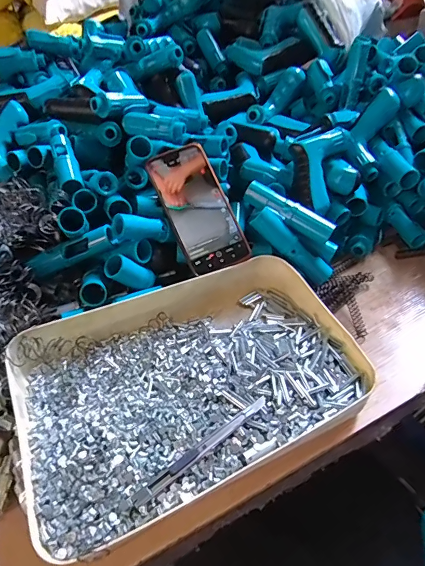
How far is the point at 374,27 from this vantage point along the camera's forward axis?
0.939m

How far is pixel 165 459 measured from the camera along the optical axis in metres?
0.349

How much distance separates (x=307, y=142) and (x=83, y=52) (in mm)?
451

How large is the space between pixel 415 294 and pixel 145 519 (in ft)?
1.337

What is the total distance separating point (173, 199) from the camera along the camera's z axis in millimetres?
508

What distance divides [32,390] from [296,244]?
342 mm

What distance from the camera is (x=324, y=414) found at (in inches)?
14.98

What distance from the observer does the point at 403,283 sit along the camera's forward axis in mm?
542

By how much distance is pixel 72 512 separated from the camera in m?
0.325

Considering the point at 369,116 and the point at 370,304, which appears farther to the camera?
the point at 369,116

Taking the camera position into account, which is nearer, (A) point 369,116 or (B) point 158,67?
(A) point 369,116

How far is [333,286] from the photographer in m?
0.535

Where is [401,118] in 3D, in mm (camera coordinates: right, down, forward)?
(288, -250, 627)

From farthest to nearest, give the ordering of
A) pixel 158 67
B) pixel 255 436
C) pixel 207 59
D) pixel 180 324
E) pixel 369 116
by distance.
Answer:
1. pixel 207 59
2. pixel 158 67
3. pixel 369 116
4. pixel 180 324
5. pixel 255 436

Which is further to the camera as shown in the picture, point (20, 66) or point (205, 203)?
point (20, 66)

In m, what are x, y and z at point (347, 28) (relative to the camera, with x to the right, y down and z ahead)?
(0.242, -0.455, 0.736)

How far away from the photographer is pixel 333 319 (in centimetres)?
44.0

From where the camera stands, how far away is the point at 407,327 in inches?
19.37

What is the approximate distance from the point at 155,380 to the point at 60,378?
0.339 ft

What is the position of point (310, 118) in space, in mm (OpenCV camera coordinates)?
(172, -289, 722)

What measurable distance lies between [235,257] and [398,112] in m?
0.363

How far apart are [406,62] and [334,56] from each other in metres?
0.143

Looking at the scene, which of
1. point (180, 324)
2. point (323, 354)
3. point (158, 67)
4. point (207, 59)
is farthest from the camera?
point (207, 59)
